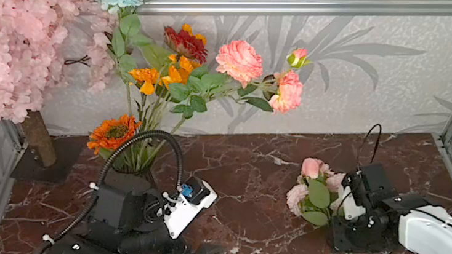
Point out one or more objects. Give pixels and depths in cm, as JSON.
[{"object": "pink cherry blossom tree", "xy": [8, 21], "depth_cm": 80.9}]
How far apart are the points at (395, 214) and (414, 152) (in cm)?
62.7
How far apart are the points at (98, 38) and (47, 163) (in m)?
0.401
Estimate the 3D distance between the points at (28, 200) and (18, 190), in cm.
4.6
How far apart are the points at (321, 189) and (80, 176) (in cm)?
59.7
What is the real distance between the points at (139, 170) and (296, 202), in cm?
36.5
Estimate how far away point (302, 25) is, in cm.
103.2
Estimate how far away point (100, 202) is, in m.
0.592
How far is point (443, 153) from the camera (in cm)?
123.3
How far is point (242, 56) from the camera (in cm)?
70.6
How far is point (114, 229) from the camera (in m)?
0.590
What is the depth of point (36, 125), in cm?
106.1
